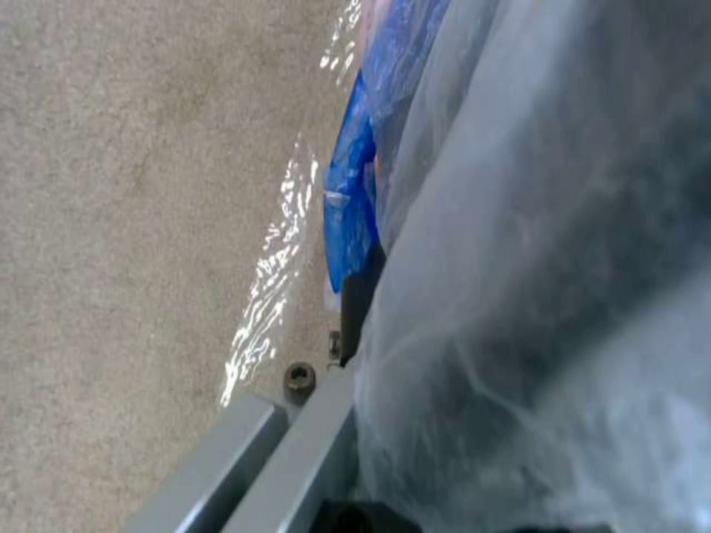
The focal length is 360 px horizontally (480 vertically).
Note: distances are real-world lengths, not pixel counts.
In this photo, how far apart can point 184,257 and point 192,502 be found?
272 mm

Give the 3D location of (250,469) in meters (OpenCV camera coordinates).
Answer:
(-0.022, 0.032, 0.076)

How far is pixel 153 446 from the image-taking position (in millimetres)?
304

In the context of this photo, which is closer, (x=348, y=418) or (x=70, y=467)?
(x=348, y=418)

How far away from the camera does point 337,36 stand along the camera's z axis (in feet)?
1.099

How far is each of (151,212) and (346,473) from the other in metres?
0.289

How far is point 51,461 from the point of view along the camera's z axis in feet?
0.945

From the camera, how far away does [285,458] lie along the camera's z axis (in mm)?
72

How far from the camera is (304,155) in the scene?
0.330 meters

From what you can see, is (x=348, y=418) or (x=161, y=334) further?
(x=161, y=334)

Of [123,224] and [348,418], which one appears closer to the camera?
[348,418]

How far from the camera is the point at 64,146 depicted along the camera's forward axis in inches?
11.42

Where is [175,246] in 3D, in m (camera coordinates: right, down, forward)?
(-0.153, -0.013, 0.308)

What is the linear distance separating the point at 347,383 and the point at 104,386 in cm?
29.6

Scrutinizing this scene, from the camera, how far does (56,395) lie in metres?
0.289

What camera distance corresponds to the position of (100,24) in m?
0.295

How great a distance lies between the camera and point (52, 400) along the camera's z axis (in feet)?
0.946

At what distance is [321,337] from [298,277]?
4.7 centimetres

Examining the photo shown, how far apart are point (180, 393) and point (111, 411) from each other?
5.4 centimetres

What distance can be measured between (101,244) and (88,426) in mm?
113

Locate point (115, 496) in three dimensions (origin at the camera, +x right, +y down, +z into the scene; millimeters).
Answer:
(-199, 144, 298)
